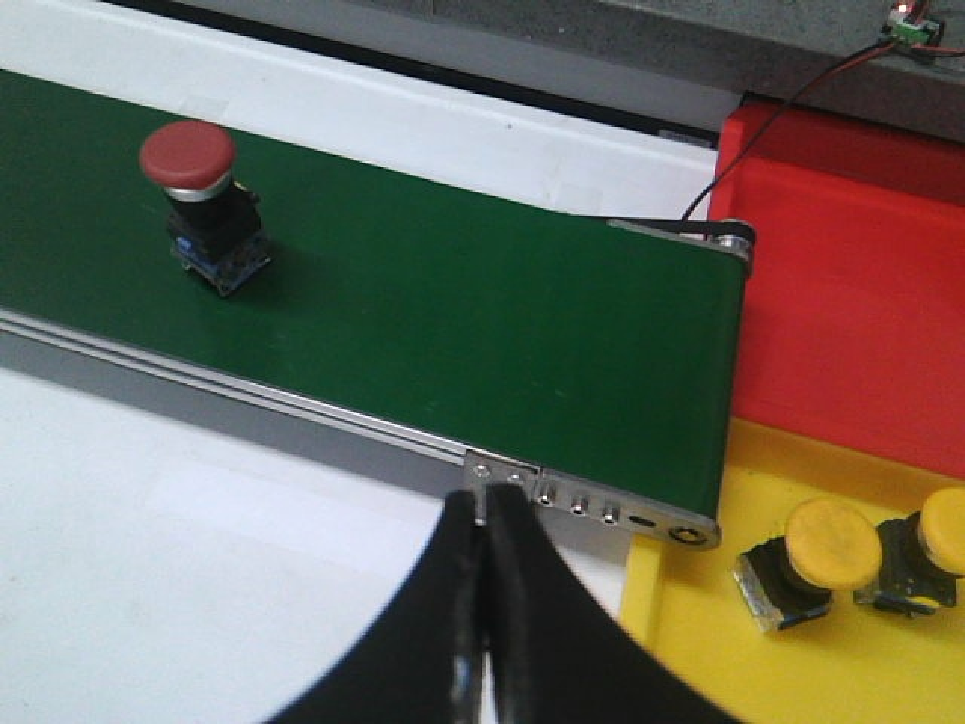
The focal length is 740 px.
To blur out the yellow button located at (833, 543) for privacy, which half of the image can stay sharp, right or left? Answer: Left
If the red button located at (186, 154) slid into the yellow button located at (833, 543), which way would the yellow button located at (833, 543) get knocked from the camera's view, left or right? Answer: Right
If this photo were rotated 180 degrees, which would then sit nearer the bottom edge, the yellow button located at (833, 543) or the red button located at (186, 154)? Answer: The red button
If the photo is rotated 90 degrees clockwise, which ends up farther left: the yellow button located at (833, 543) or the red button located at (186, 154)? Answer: The yellow button
